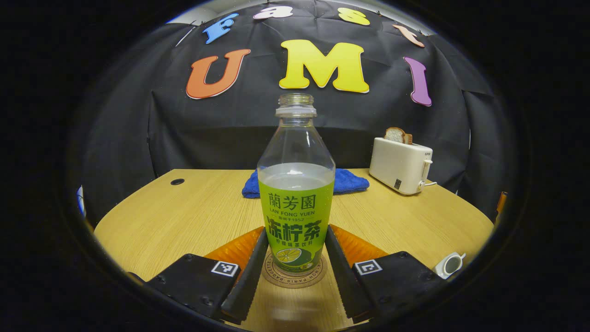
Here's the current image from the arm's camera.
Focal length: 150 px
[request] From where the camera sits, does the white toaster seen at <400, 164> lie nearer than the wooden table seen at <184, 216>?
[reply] no
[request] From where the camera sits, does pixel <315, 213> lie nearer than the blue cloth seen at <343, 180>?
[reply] yes
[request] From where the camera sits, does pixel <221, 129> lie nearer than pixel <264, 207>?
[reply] no
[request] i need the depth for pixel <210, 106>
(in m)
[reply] 0.37 m
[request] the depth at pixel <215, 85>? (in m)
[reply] 0.35 m
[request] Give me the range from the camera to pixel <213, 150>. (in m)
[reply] 0.41 m
